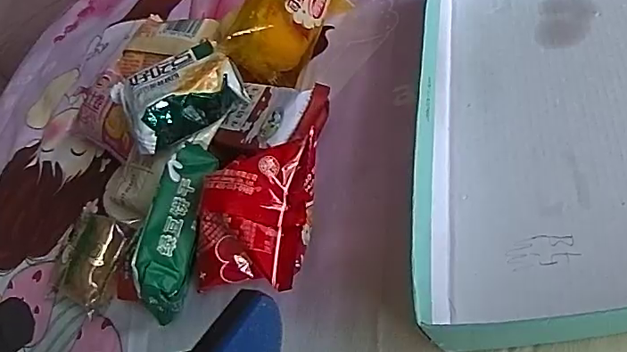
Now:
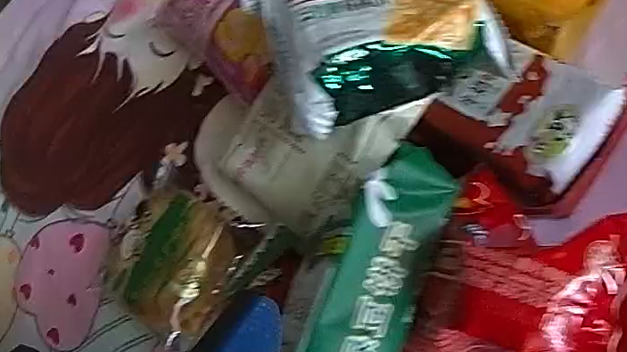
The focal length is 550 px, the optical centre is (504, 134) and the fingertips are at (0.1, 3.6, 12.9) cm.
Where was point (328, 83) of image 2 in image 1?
[150, 121]
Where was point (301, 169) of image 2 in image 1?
[151, 181]
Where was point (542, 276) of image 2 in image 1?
[235, 175]
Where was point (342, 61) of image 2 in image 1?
[156, 109]
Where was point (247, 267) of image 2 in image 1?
[129, 245]
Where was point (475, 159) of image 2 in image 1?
[237, 150]
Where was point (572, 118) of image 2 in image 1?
[279, 113]
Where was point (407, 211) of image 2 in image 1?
[189, 173]
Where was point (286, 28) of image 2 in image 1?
[131, 102]
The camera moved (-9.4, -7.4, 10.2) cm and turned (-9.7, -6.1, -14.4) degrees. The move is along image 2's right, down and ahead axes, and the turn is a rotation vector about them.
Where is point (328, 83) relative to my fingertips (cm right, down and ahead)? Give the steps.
Match in image 1: (150, 121)
Lens distortion: too large to triangulate
Depth ≈ 14.4 cm
Right of the camera ≈ -4.8 cm
Down from the camera ≈ -1.4 cm
From the fingertips = (right, down, depth) - fingertips = (-4.8, -1.4, 14.4) - (0.1, 3.6, 12.9) = (-4.9, -5.0, 1.5) cm
Between the fingers? no
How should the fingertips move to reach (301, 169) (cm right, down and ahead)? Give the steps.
Match in image 1: (151, 181)
Lens distortion: too large to triangulate
Depth ≈ 16.6 cm
Right of the camera ≈ -6.4 cm
Down from the camera ≈ 1.1 cm
From the fingertips = (right, down, depth) - fingertips = (-6.4, 1.1, 16.6) - (0.1, 3.6, 12.9) = (-6.5, -2.5, 3.7) cm
Between the fingers? no
